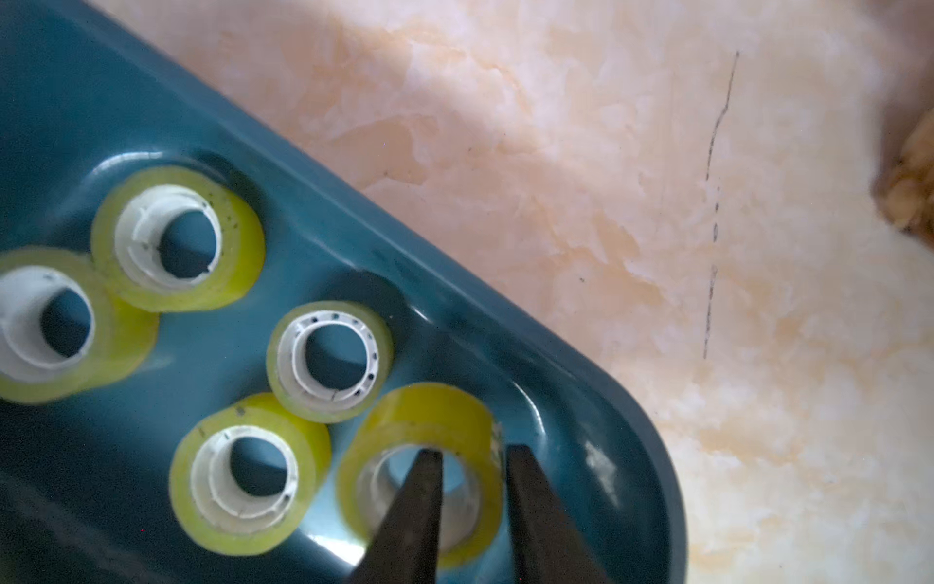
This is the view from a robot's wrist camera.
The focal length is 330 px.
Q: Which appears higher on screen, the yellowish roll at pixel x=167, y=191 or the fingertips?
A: the yellowish roll at pixel x=167, y=191
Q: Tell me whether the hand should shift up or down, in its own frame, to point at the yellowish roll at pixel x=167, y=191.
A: up
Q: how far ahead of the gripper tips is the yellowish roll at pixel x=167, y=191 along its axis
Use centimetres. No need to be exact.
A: 6 centimetres
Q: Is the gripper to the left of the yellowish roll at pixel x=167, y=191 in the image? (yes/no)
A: no
